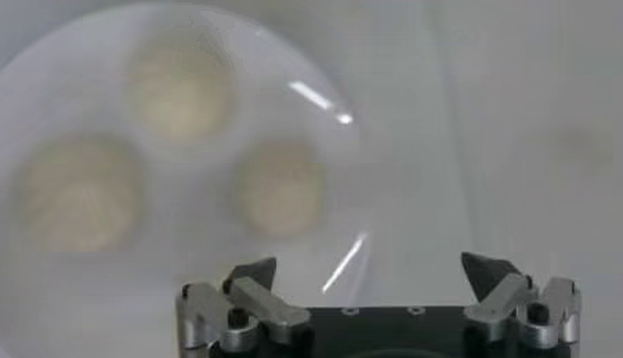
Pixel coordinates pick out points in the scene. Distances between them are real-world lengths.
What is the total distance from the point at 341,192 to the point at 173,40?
7.93 inches

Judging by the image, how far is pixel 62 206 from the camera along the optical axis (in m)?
0.33

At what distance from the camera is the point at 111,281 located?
13.59 inches

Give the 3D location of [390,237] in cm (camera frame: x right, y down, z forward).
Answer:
(8.2, 6.0, 46.8)

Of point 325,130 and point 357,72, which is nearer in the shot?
point 325,130

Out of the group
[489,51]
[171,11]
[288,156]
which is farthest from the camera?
[489,51]

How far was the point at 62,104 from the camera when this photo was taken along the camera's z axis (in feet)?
1.11

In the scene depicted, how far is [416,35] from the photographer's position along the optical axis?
529mm

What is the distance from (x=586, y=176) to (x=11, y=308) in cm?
46.2

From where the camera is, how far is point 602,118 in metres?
0.38

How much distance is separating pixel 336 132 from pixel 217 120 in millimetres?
113

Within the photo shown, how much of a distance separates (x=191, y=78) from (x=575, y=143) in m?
0.35

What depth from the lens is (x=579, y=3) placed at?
0.39 meters

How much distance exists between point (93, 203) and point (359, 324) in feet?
0.85

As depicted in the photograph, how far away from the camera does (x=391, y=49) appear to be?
0.51 metres

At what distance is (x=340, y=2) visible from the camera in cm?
48.8

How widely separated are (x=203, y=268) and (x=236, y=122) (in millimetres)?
126

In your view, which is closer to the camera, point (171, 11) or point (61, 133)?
point (61, 133)

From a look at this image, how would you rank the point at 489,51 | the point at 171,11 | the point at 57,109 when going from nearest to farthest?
the point at 57,109 → the point at 171,11 → the point at 489,51

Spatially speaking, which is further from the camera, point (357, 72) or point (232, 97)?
point (357, 72)

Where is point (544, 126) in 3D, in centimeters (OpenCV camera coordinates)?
(23.2, -5.2, 43.1)

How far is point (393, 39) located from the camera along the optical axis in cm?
51.2

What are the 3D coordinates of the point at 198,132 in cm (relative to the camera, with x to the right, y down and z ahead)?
(-9.3, -3.9, 38.8)
